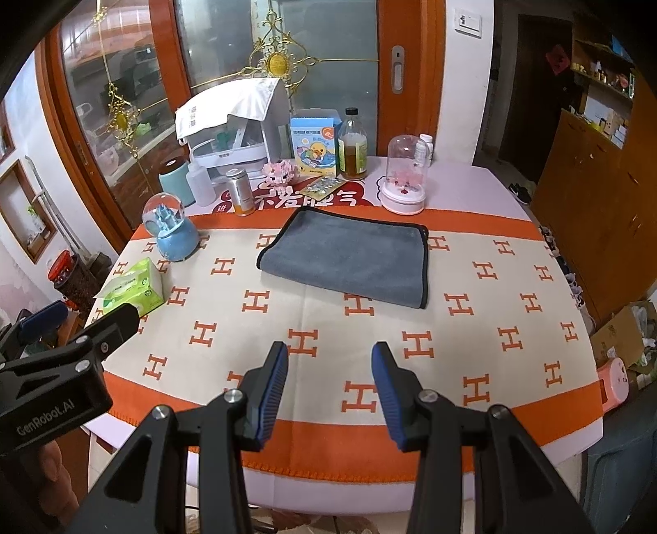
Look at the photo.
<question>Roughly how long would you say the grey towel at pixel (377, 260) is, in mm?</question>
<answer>291</answer>
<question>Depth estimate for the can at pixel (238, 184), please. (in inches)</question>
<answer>19.8</answer>
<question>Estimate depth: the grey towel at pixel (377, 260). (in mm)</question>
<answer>437</answer>
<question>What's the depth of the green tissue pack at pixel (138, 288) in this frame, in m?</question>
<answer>0.375</answer>
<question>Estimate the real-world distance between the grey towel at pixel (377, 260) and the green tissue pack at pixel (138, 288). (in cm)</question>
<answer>45.3</answer>
